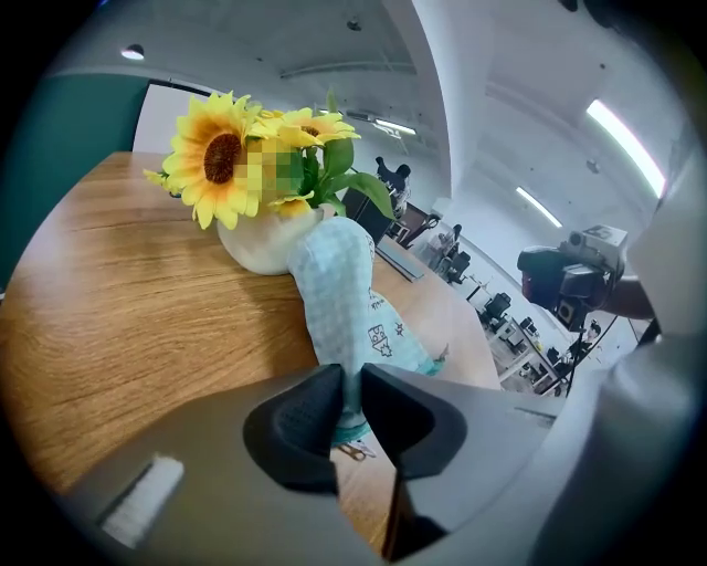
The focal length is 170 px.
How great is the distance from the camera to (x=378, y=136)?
3.90m

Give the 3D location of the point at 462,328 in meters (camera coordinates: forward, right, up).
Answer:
(0.356, 0.263, -0.116)

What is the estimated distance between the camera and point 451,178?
275.4cm

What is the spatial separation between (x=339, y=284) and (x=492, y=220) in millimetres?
5090

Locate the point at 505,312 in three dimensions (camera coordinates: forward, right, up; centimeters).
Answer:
(328.4, 377.9, -78.1)

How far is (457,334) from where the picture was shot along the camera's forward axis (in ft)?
1.03

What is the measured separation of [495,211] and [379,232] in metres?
4.97

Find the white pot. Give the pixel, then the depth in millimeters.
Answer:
(256, 245), 140 millimeters

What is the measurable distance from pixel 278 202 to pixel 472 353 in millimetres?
401

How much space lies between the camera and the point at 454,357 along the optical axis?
238 mm

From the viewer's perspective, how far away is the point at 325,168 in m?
0.15

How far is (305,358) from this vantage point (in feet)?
0.39

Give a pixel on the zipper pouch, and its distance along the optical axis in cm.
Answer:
[337,282], 12.8 cm

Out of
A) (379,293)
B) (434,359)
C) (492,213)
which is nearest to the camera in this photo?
(434,359)

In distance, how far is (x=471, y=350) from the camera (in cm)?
29.1

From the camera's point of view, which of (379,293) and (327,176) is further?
(379,293)

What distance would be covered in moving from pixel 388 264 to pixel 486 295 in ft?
15.67

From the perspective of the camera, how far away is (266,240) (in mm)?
139

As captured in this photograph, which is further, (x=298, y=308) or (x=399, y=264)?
(x=399, y=264)
